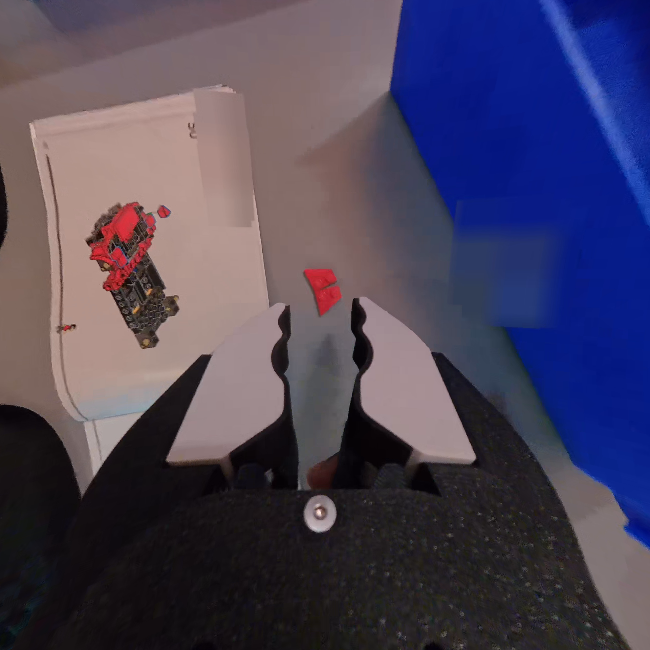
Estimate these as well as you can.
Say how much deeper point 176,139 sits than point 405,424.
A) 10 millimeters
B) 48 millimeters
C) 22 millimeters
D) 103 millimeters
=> D)
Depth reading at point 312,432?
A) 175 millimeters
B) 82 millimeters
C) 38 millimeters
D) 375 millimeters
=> A)
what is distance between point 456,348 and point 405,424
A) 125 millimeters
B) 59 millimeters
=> A)
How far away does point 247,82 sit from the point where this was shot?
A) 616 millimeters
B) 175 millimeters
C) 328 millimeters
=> B)
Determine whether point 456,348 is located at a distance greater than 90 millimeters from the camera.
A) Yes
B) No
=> A)
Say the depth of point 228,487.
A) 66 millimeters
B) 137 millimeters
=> A)
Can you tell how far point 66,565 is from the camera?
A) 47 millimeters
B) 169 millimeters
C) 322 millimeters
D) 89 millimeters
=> A)
